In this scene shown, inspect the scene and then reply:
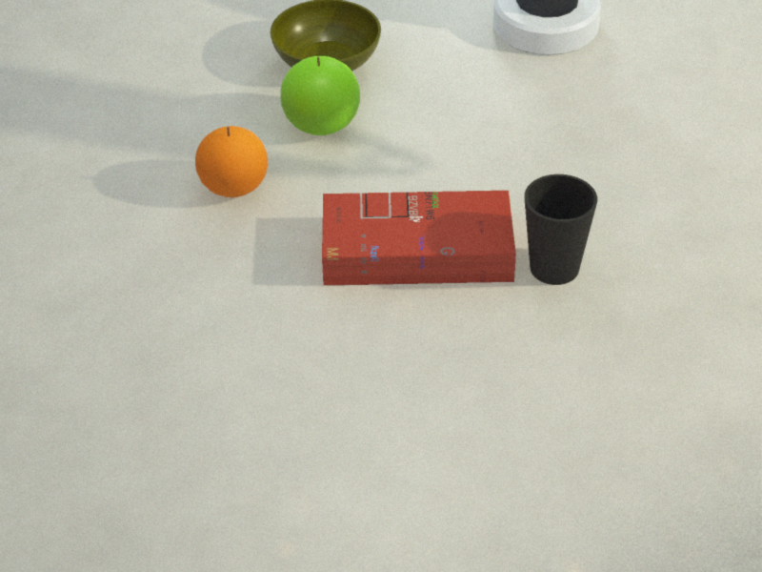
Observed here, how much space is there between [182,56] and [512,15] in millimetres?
368

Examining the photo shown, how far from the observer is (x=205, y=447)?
130.3cm

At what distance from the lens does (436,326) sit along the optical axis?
140.3cm

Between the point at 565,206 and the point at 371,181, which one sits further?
the point at 371,181

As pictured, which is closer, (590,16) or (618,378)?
(618,378)

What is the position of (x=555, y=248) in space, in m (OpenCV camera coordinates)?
(0.159, -0.034, 1.400)

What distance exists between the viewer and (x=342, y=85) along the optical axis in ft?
5.119

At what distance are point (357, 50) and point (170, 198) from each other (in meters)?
0.303

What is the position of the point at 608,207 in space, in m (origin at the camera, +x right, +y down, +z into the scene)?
(0.224, -0.077, 1.519)

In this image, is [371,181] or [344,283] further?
[371,181]

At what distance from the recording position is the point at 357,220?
145.4 centimetres

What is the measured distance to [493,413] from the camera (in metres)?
1.326

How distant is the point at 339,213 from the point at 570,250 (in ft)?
0.729

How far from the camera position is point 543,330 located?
4.585ft

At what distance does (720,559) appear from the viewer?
1213 mm

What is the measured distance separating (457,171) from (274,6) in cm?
36.2

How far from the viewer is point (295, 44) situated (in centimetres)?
170.9
